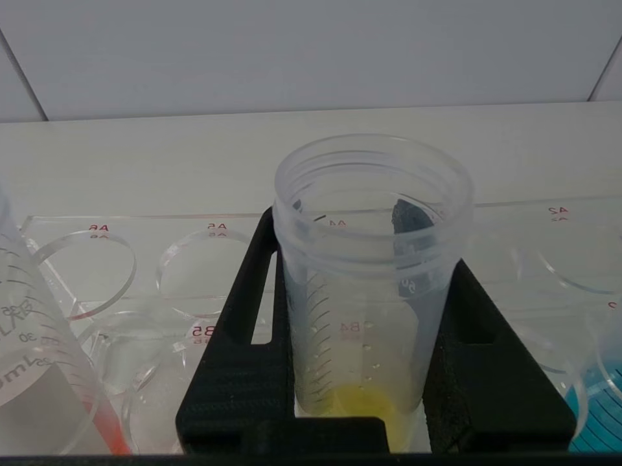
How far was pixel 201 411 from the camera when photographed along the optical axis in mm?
67

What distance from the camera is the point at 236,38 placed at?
1.031 feet

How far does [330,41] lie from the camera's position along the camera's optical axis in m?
0.319

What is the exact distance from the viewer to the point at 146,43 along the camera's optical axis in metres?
0.313

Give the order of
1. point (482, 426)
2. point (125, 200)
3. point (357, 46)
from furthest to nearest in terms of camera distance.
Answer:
point (357, 46) > point (125, 200) > point (482, 426)

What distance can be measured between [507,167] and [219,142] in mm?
221

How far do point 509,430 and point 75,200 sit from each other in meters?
0.308

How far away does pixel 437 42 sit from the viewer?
32.3 cm

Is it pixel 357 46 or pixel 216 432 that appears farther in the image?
pixel 357 46

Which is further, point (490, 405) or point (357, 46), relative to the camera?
point (357, 46)

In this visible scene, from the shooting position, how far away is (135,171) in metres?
0.314

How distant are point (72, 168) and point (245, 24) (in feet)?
0.559

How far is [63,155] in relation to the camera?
0.327m

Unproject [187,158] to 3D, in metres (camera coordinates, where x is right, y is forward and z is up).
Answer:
(-0.095, 0.321, 0.057)

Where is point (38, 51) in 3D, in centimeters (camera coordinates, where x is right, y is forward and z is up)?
(-20.6, 31.3, 13.8)

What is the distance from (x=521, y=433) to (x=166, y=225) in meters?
0.250

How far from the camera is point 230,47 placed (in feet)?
1.047
